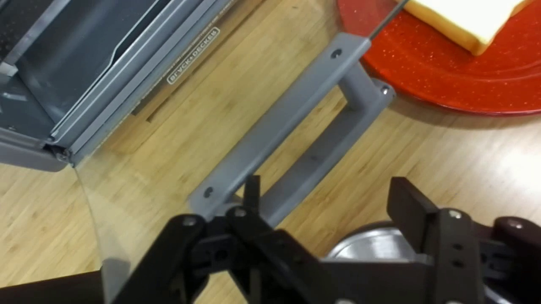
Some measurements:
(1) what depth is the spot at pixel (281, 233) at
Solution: 10.0 cm
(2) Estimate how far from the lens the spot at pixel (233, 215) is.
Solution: 11.8 cm
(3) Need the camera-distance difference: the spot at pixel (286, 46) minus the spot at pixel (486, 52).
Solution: 6.2 cm
